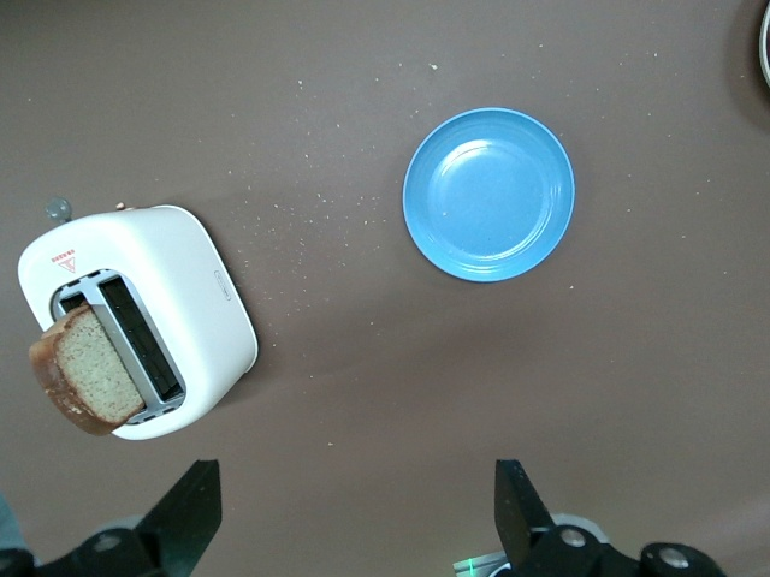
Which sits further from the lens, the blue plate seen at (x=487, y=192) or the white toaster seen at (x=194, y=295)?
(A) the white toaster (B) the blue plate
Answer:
(B)
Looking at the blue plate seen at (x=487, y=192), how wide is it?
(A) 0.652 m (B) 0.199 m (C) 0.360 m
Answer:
(B)
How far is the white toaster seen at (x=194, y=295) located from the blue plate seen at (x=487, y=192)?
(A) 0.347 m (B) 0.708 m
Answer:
(A)
